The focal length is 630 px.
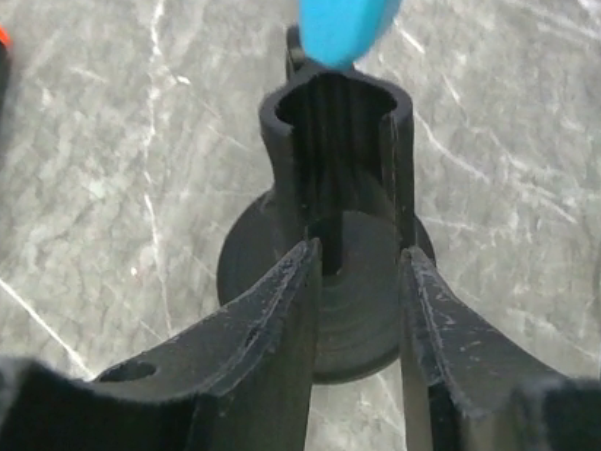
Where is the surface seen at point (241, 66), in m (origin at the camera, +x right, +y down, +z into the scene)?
(-0.037, -0.103, 0.412)

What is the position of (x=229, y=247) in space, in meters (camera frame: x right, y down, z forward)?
(-0.036, 0.011, 0.346)

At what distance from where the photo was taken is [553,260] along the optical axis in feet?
1.11

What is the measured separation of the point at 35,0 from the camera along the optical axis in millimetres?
448

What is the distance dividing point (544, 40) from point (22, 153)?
0.34 m

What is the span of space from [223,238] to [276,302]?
25.6 cm

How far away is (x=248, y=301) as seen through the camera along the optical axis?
10.8 centimetres

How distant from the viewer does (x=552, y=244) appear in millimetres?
341

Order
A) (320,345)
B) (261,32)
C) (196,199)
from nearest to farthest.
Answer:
(320,345)
(196,199)
(261,32)

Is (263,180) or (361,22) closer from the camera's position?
(361,22)

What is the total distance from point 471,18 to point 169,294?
0.27 m

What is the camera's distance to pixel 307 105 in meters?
0.19

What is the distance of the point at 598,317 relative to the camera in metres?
0.32

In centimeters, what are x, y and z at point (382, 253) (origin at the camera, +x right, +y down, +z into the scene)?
(4.4, 1.4, 33.2)

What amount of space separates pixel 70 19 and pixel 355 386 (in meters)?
0.31

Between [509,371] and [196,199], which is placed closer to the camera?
[509,371]

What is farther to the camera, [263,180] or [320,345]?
[263,180]

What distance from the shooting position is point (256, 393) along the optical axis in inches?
3.35

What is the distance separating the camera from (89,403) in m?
0.04

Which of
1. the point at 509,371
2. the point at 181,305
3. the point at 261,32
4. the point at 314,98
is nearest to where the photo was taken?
the point at 509,371

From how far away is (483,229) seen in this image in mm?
349

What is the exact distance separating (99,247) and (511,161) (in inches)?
9.47

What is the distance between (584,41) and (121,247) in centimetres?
32.4
